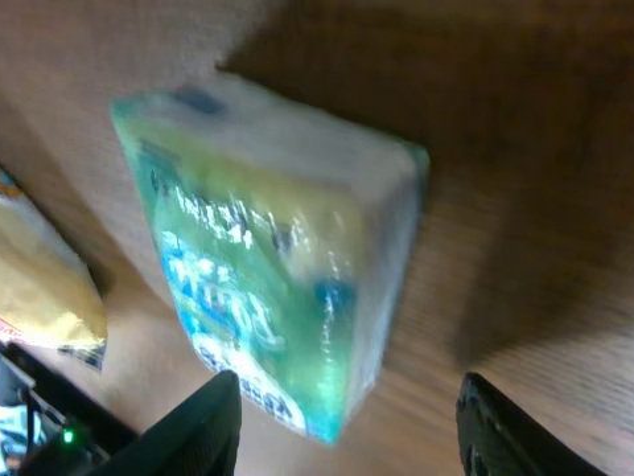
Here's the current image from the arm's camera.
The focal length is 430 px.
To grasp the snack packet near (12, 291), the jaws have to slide left.
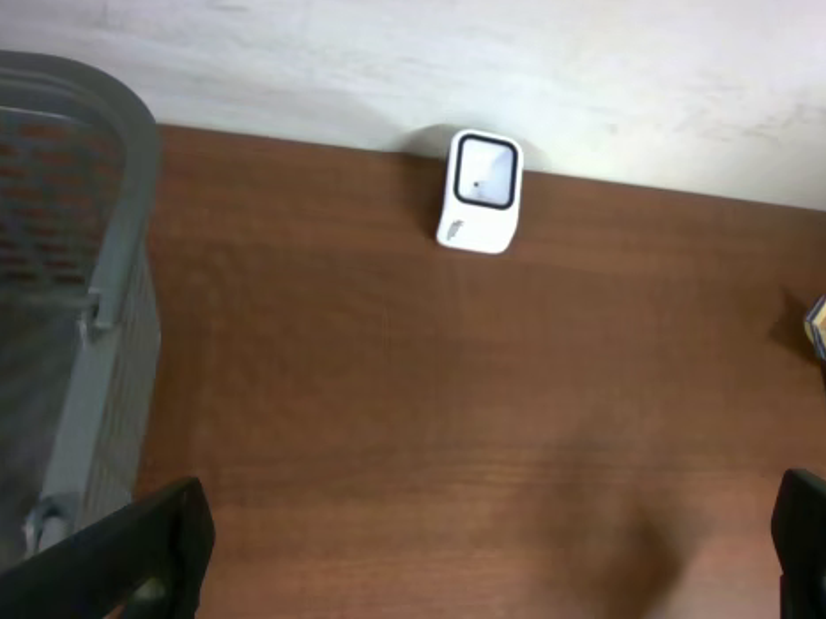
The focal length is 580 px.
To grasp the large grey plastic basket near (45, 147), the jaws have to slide left.
